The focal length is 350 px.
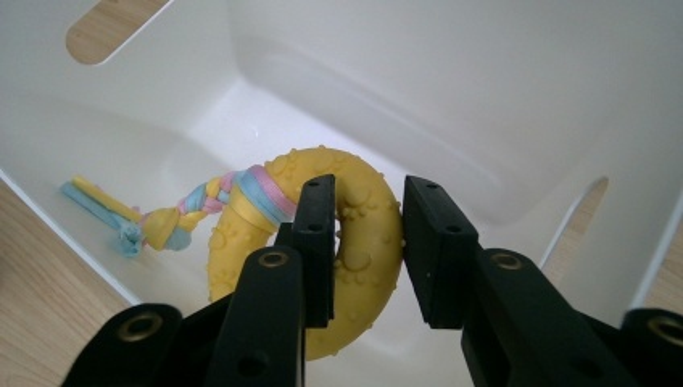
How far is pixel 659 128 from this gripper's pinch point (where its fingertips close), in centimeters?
10.9

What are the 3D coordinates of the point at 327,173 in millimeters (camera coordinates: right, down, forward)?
(-4, -7, 115)

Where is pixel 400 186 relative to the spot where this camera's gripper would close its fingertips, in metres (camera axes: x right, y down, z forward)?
(0.034, -0.014, 0.137)

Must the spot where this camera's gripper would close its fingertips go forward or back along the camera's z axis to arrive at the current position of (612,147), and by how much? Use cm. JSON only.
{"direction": "forward", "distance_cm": 3.7}

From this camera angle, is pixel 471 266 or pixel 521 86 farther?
pixel 521 86

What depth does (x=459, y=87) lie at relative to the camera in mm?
216

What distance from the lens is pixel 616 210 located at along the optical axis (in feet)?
0.39

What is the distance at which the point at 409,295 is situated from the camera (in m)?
0.23

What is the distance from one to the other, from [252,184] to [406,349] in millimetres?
160

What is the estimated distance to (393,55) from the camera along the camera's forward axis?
0.753ft

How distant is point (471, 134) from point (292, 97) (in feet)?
0.46

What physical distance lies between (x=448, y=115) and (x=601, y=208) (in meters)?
0.13

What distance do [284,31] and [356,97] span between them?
0.08 meters

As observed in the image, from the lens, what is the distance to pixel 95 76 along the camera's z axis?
0.661ft

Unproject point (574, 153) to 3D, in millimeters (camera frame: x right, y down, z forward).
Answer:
(127, -22, 188)

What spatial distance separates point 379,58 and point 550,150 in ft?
0.40

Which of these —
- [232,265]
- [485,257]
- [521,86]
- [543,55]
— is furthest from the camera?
[521,86]

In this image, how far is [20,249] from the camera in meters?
0.26

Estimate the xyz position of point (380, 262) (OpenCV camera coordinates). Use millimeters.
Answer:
(11, 19, 97)

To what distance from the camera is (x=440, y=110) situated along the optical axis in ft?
0.80

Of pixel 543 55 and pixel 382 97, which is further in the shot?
pixel 382 97

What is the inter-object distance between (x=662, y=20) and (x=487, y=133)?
0.359 ft

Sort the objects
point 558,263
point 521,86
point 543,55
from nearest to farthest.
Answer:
point 543,55 < point 521,86 < point 558,263

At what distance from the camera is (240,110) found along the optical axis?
0.930 feet

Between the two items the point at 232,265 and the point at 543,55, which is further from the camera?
the point at 543,55

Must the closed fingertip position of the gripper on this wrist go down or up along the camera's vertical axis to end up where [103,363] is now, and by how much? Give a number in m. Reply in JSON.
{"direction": "down", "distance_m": 0.017}

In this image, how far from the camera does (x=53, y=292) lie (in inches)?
9.74
